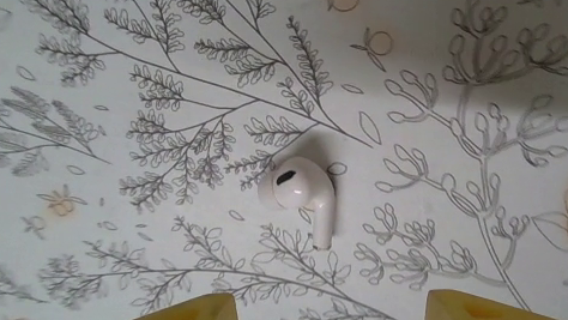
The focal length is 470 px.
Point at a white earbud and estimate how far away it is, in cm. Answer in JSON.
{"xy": [300, 183], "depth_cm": 13.7}
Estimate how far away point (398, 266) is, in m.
0.156
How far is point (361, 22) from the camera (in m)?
0.135
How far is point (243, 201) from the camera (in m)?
0.159
